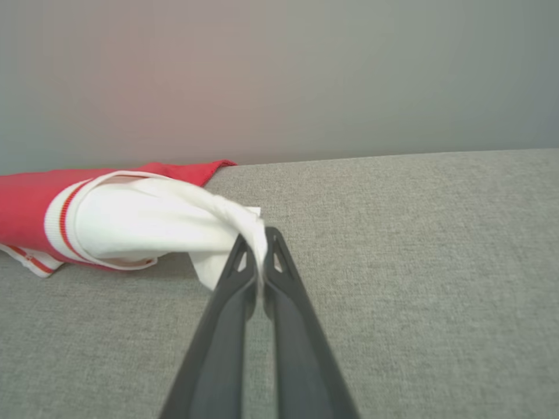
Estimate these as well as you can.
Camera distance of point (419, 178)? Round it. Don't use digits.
Twenty-one centimetres.
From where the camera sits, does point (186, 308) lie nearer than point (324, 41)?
Yes.
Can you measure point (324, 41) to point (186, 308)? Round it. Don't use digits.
Thirty-one centimetres.
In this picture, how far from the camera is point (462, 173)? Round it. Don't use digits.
Twenty-two centimetres.
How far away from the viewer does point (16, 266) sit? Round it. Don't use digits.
Seventeen centimetres.
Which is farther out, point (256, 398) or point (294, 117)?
Point (294, 117).
